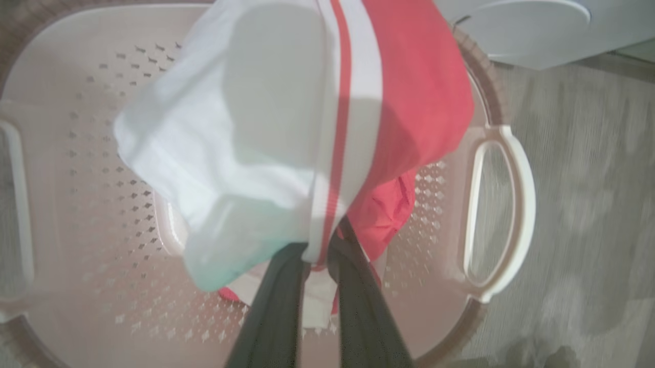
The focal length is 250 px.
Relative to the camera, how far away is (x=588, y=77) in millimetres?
413

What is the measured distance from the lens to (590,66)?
1.356 ft

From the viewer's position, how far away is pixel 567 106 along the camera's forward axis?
40.8cm

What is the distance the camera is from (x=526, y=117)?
1.303 feet

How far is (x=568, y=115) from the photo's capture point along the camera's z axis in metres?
0.41
